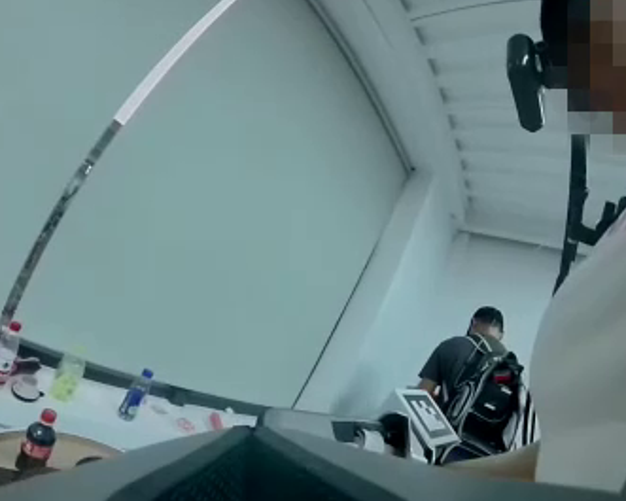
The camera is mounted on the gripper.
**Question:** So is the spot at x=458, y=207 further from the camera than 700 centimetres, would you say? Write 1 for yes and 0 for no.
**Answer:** 0

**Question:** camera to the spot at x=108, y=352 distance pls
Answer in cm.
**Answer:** 85 centimetres

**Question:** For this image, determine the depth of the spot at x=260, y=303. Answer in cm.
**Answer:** 141 centimetres

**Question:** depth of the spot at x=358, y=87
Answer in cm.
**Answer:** 180 centimetres

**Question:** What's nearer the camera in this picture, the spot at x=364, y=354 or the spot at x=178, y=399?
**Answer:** The spot at x=178, y=399

